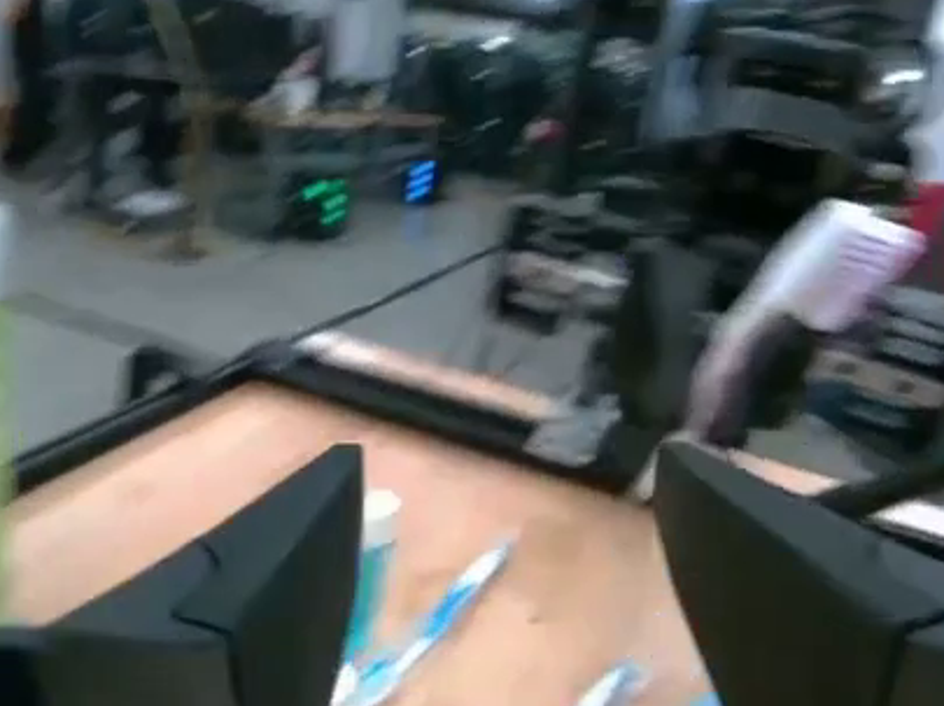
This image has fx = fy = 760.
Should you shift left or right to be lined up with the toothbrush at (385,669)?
Left.
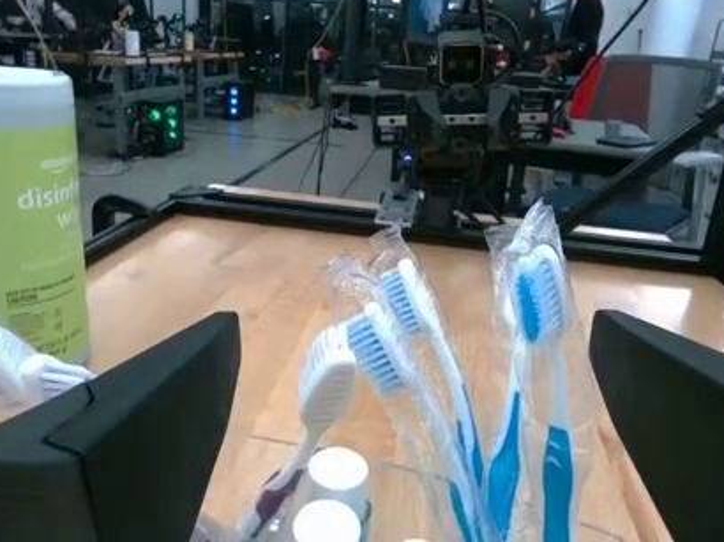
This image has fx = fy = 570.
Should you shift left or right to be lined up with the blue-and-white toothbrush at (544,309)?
Right.
